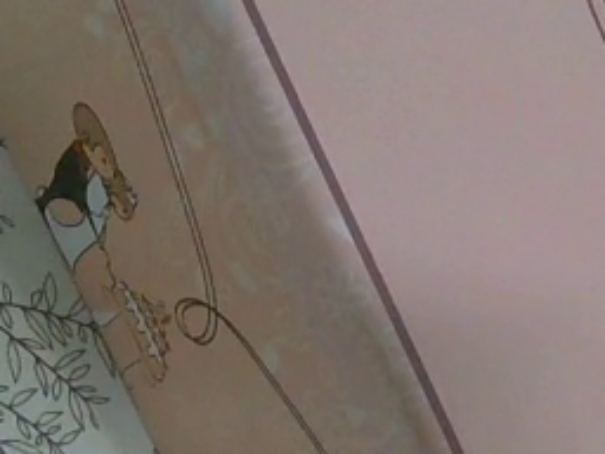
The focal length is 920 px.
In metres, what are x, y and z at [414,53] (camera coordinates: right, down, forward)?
(0.015, -0.022, 0.120)

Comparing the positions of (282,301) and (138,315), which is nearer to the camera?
(282,301)

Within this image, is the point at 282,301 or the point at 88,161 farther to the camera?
the point at 88,161

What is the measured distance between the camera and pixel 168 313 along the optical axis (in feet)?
0.489

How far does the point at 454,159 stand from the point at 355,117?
1.5cm

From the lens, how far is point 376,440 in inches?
4.41

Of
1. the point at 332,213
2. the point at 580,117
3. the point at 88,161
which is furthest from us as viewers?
the point at 88,161

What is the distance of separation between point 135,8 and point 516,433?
0.072 metres

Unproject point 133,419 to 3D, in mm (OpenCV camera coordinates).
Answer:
(-31, 36, 175)

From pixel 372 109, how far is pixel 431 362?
0.103ft

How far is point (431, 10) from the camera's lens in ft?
0.407

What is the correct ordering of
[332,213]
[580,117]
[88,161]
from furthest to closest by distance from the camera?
[88,161]
[580,117]
[332,213]

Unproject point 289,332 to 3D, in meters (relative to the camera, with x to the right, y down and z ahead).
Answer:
(-0.002, 0.014, 0.120)

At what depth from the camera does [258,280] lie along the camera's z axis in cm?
12.2

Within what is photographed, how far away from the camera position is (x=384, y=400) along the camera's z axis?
0.108 m

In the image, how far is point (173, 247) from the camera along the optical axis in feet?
0.459

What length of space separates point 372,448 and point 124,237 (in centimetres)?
6.0

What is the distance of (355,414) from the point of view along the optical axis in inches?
4.49

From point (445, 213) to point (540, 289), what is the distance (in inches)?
0.66

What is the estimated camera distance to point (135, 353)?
16.6 cm

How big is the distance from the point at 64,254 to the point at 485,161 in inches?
3.50

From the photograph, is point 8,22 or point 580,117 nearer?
point 580,117

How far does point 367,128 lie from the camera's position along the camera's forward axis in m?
0.113
